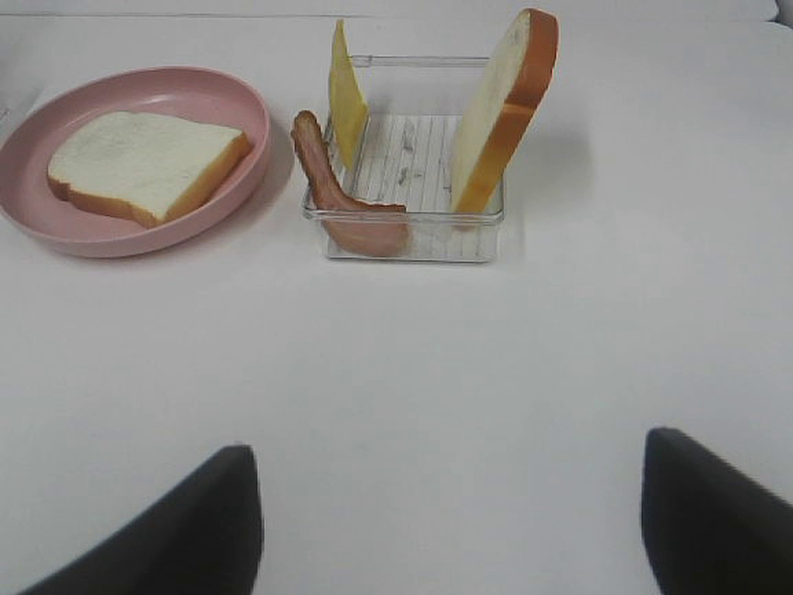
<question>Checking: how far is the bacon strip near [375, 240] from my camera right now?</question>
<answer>Approximately 46.6cm.</answer>
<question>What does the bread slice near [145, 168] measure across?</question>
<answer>Approximately 12.9cm.</answer>
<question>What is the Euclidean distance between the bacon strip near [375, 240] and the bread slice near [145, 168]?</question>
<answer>Approximately 18.8cm.</answer>
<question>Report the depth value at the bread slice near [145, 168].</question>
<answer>Approximately 51.2cm.</answer>
